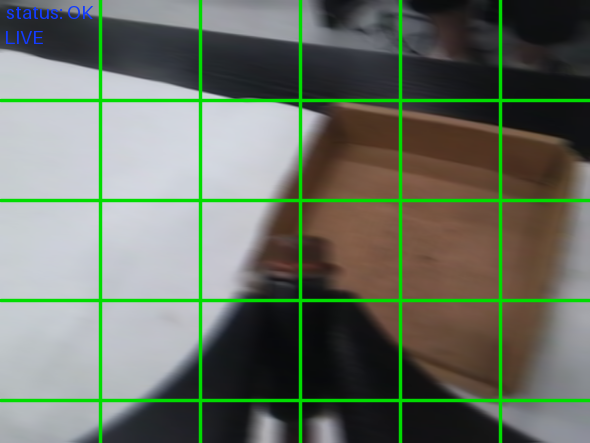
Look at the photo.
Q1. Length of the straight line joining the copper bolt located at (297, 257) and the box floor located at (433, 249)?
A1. 19.3cm

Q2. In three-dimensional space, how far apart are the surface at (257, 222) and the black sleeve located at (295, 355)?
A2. 22.1cm

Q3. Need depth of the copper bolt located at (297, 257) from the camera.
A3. 10.9cm

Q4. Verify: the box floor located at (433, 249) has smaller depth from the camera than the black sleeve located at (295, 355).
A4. no

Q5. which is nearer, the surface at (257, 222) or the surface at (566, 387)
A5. the surface at (566, 387)

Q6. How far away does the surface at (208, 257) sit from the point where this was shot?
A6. 32.0cm

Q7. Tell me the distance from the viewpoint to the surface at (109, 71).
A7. 44.8cm

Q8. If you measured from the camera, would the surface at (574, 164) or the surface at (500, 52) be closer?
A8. the surface at (574, 164)

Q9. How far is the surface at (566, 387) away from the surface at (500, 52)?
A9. 117.8cm

